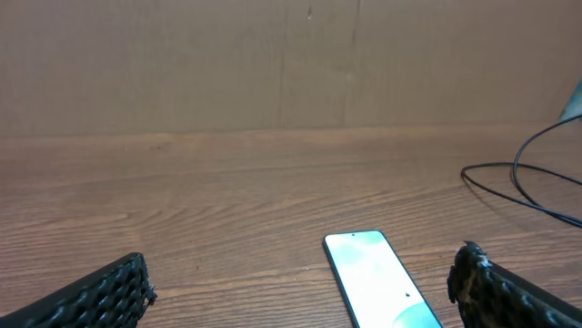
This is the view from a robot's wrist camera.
the point at (148, 203) vs the point at (409, 62) closest: the point at (148, 203)
camera-to-point at (170, 175) distance: 18 inches
direct distance the point at (448, 209)–the point at (148, 203): 17 inches
depth of the point at (337, 155): 22 inches
nearest to cam (the point at (158, 122)|the point at (448, 209)): the point at (448, 209)
distance from camera to the point at (248, 169): 19 inches
